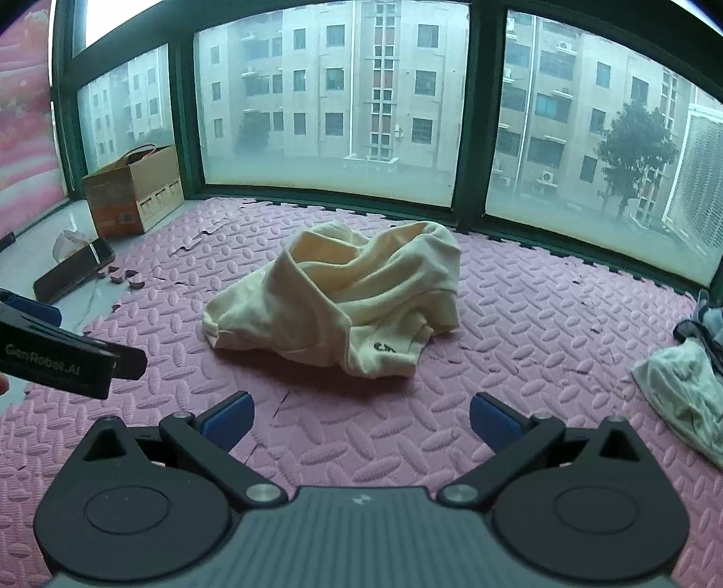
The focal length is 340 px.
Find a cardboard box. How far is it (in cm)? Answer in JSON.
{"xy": [129, 195], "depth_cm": 49.2}
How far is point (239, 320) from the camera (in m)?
0.276
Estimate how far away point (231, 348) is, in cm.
28.8
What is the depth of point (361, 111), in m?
0.516
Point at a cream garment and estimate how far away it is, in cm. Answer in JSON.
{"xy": [352, 301], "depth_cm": 30.0}
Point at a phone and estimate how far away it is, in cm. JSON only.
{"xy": [84, 264], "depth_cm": 41.5}
